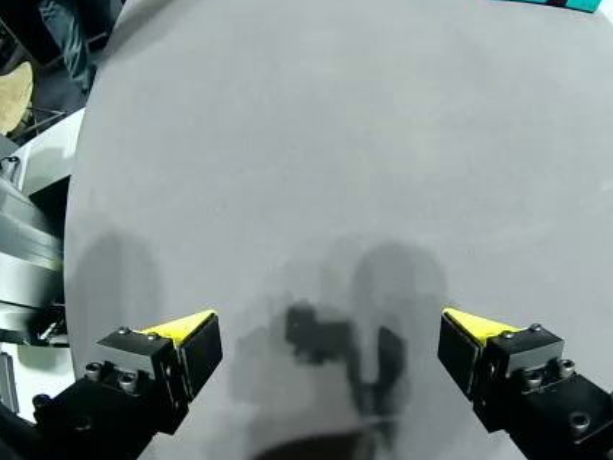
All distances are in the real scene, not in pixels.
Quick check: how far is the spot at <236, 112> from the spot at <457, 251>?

24.3 cm.

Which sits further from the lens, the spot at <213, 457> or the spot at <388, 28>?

The spot at <388, 28>.

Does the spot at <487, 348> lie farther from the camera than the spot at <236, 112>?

Nope.

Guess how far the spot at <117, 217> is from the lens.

27.5 cm.

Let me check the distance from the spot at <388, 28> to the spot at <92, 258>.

42.0 cm.

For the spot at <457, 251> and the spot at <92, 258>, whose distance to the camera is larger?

The spot at <92, 258>.

